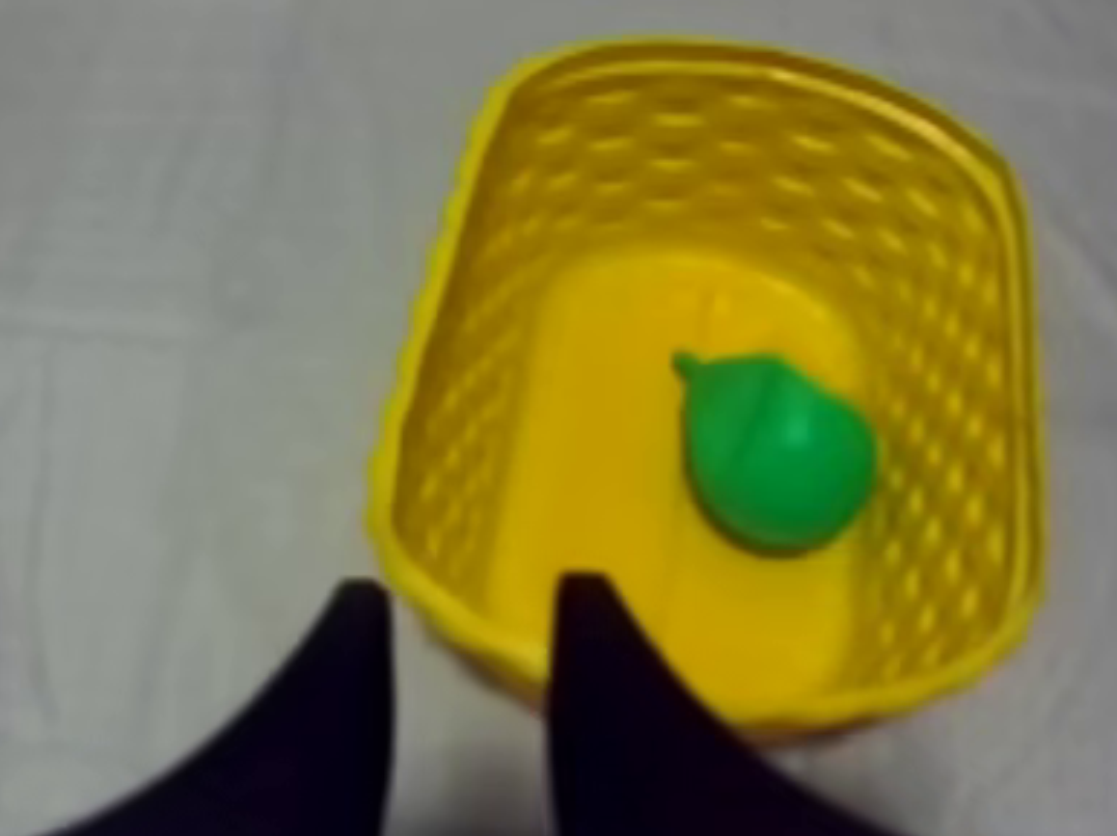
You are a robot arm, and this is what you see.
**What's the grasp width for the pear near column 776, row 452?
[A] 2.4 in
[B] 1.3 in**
A

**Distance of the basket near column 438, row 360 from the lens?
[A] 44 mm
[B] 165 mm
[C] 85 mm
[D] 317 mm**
D

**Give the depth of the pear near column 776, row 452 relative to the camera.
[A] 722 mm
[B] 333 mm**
B

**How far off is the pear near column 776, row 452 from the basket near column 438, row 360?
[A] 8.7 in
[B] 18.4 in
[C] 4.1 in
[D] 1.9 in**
C

